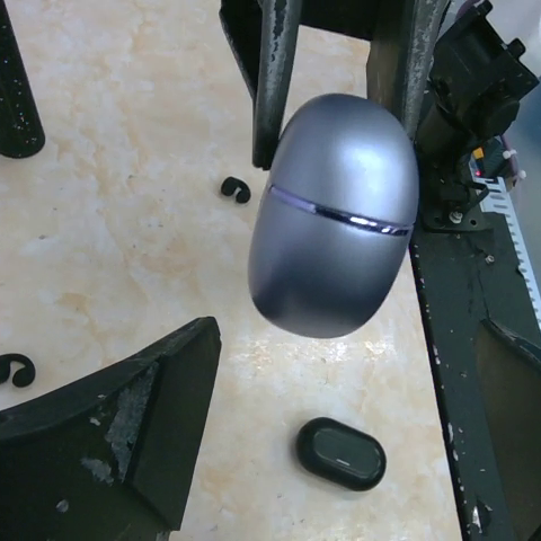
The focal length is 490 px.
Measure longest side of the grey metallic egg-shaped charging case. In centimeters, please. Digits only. 4
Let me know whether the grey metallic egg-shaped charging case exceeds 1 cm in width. Yes
